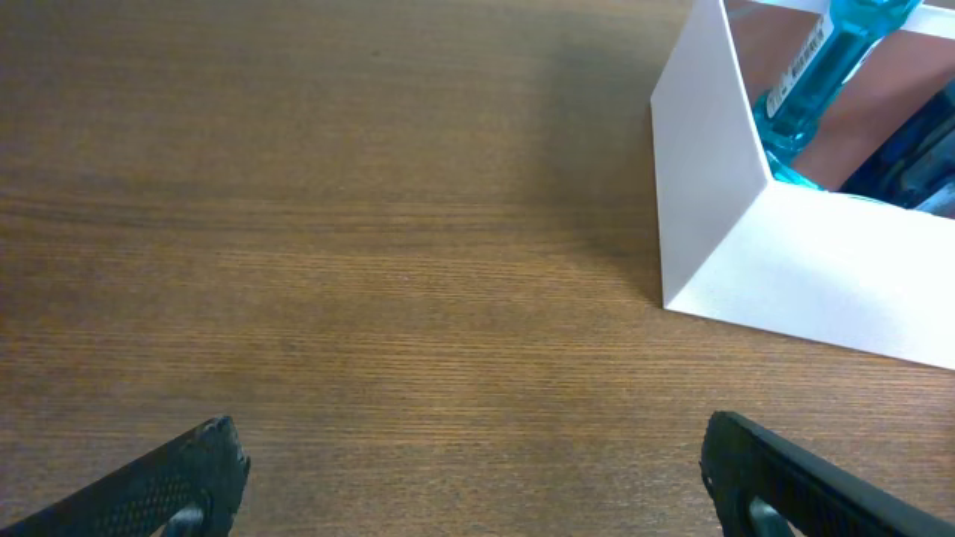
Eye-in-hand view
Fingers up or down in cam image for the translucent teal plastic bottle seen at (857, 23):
up
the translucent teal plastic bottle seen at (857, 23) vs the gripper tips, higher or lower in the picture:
higher
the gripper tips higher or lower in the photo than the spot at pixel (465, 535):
higher
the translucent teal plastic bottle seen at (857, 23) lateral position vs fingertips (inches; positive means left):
-7
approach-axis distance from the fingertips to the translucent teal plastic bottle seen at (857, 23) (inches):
8
